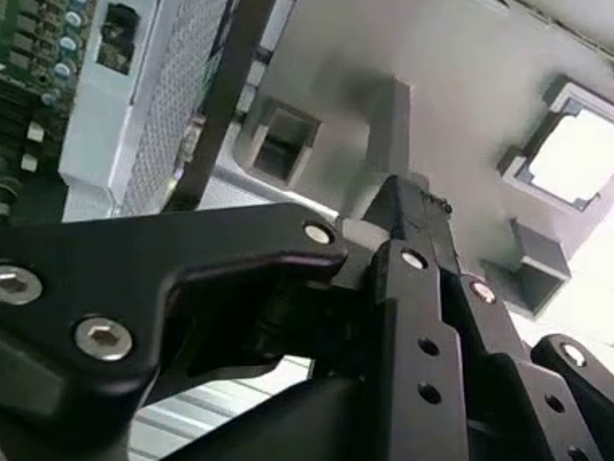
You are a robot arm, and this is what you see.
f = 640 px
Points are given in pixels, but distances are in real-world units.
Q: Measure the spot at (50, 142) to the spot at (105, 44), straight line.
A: About 202 mm, straight-line.
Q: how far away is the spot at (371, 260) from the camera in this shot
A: It's roughly 125 mm from the lens.
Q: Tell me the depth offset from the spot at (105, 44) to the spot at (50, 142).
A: Estimated 183 mm.
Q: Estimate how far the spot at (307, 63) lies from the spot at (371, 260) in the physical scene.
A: Roughly 247 mm.
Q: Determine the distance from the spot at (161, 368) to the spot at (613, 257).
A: approx 366 mm
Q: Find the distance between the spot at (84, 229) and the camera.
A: Depth: 91 mm.
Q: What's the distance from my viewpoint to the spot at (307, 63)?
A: The depth is 352 mm.
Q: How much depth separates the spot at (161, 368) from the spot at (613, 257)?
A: The spot at (613, 257) is farther by 293 mm.
